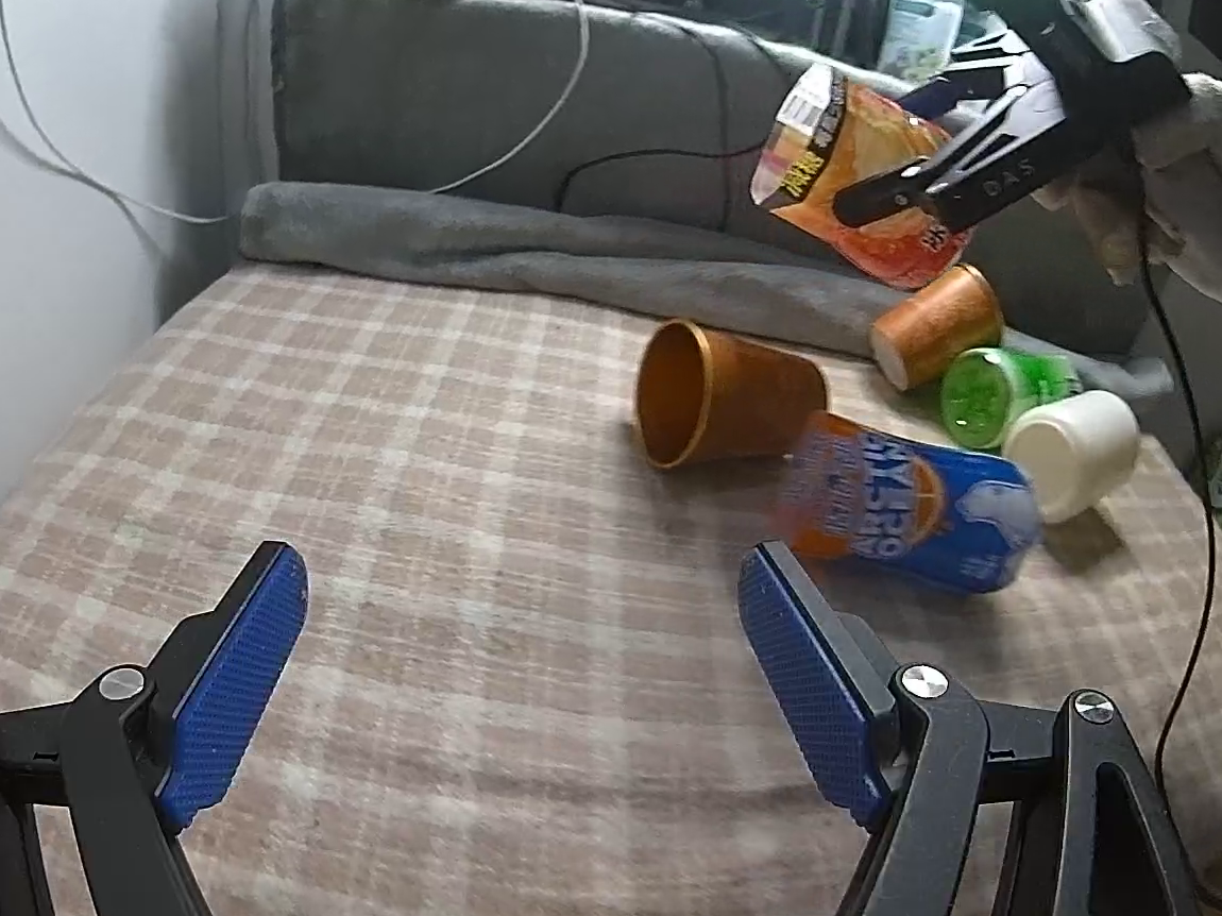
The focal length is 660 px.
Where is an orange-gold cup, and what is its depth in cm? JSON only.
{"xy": [723, 396], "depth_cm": 28.1}
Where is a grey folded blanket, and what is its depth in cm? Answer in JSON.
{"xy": [537, 248], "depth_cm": 44.9}
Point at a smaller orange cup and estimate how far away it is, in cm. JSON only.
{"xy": [935, 327], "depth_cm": 37.3}
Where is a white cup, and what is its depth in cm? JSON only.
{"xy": [1073, 450], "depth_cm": 26.9}
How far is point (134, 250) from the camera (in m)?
0.396
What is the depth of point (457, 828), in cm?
16.1
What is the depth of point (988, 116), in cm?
19.2
